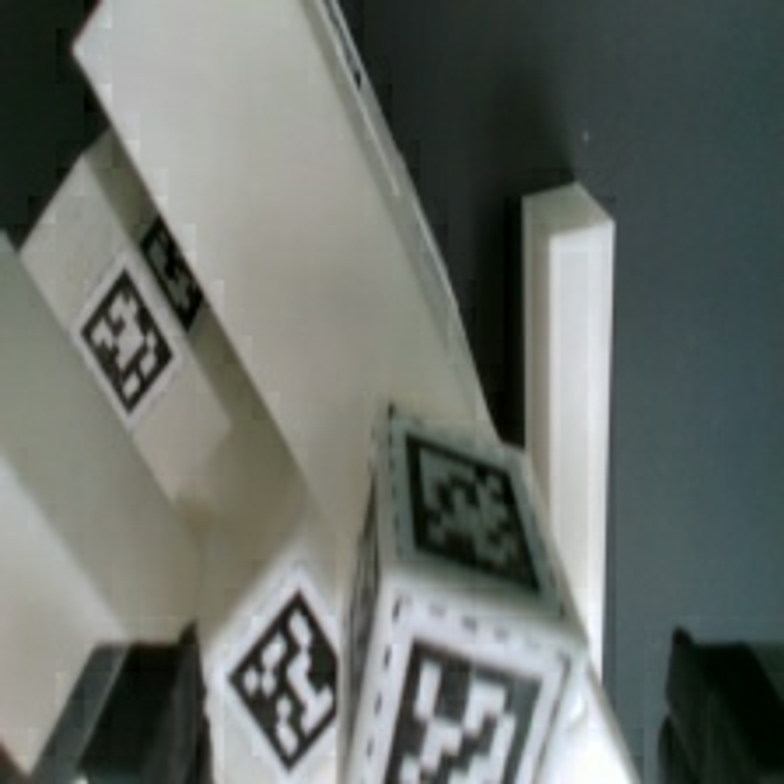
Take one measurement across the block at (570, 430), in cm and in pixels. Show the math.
True size ≈ 3.1 cm
Edges: (526, 430), (607, 430)
Apparent size = 607 − 526 = 81 px
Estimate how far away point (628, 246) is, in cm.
20.8
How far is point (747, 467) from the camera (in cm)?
23.7
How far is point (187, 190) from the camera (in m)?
0.09
